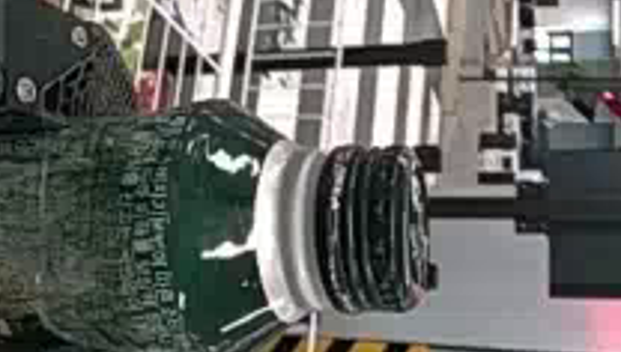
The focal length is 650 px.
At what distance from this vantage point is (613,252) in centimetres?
130.3

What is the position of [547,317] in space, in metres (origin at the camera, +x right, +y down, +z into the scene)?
(0.750, 0.446, 1.959)

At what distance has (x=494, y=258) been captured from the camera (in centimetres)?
207.4

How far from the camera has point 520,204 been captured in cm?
132.5

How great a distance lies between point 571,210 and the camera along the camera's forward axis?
129.0 cm

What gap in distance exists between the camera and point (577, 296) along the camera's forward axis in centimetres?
139.6

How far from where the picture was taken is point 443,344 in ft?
6.71

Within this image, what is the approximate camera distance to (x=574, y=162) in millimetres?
1417

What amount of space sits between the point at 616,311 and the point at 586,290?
650mm

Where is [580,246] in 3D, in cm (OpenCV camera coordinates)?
(57.1, 14.7, 131.6)

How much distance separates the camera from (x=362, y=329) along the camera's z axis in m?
2.15

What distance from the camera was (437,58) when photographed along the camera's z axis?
177.8 centimetres

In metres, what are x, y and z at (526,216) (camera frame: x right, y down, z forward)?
(0.452, 0.084, 1.314)
